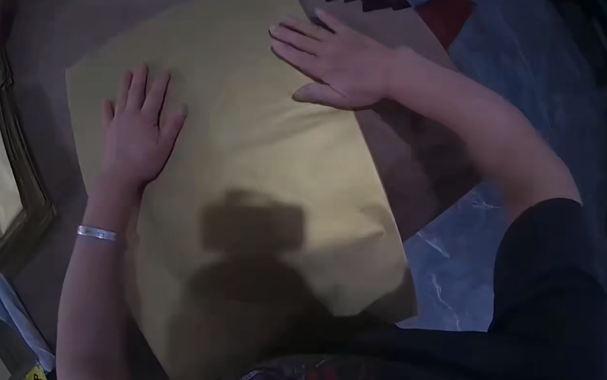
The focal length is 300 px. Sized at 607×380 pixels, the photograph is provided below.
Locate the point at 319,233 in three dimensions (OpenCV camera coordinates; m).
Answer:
(0.018, 0.050, 0.338)

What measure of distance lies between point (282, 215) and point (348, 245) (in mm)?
84

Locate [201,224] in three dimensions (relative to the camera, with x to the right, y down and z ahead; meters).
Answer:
(-0.118, 0.040, 0.328)

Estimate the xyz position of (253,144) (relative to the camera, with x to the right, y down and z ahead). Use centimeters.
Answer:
(-5.6, -5.2, 33.1)

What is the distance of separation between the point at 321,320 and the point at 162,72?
371 millimetres

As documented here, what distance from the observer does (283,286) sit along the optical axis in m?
0.343

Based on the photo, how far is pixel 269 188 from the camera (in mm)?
333

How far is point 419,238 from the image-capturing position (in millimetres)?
887

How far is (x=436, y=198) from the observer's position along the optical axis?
0.347 meters

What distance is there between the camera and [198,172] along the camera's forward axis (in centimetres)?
33.0

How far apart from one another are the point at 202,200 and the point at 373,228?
0.200 meters

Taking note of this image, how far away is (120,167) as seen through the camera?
275mm

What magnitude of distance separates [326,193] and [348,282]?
11.1 centimetres

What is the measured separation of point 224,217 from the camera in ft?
1.082

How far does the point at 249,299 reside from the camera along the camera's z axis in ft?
1.115

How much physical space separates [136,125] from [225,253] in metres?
0.182

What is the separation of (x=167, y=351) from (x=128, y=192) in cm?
21.7

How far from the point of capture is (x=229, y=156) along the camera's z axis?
1.084 ft
